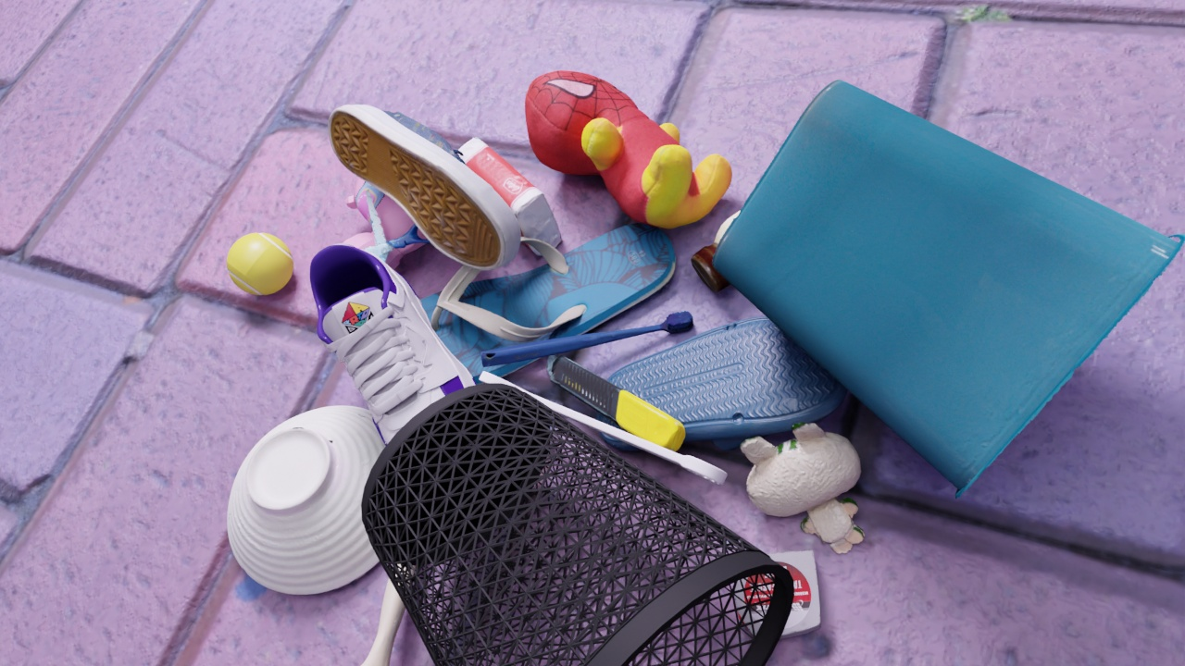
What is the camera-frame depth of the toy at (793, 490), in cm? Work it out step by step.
Edges: (835, 433), (835, 552)
Actual size across the view ~ 8.9 cm
Apparent size = 552 - 433 = 119 px
Focal length ~ 850 px
Depth = focal length * actual size / apparent size = 850 * 8.9 / 119 = 63.6 cm
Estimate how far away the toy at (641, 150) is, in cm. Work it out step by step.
Edges: (527, 89), (714, 206)
Actual size across the view ~ 20.8 cm
Apparent size = sqrt((714 - 527)**2 + (206 - 89)**2) = 221 px
Depth = focal length * actual size / apparent size = 850 * 20.8 / 221 = 80.0 cm
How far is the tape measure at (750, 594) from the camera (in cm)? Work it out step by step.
Edges: (784, 552), (784, 637)
Actual size across the view ~ 6.3 cm
Apparent size = 637 - 552 = 85 px
Depth = focal length * actual size / apparent size = 850 * 6.3 / 85 = 63.0 cm
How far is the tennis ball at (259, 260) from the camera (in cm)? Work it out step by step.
Edges: (226, 263), (293, 263)
Actual size across the view ~ 7.1 cm
Apparent size = 293 - 226 = 67 px
Depth = focal length * actual size / apparent size = 850 * 7.1 / 67 = 90.1 cm
